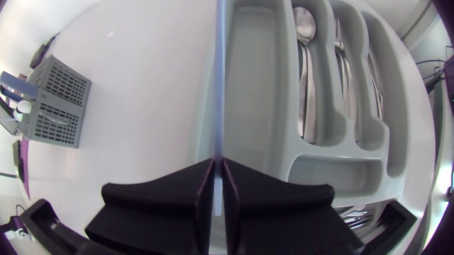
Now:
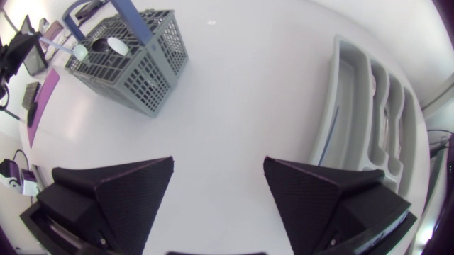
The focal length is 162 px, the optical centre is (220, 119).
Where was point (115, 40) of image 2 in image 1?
[23, 102]
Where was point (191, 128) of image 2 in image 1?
[98, 150]
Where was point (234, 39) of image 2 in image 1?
[125, 42]
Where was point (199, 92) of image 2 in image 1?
[99, 112]
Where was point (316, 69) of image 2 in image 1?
[211, 33]
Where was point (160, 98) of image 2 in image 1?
[73, 130]
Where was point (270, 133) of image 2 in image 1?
[155, 135]
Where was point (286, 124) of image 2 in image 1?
[171, 118]
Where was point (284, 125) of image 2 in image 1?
[170, 120]
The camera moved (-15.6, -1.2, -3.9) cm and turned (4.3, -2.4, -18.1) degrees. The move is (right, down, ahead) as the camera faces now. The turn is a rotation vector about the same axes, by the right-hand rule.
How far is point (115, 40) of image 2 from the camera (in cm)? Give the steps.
Same point in image 1: (23, 102)
Lens distortion: too large to triangulate
Depth by eye ≈ 15.1 cm
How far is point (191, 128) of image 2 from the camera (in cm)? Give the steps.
Same point in image 1: (98, 150)
Lens distortion: too large to triangulate
Depth by eye ≈ 25.3 cm
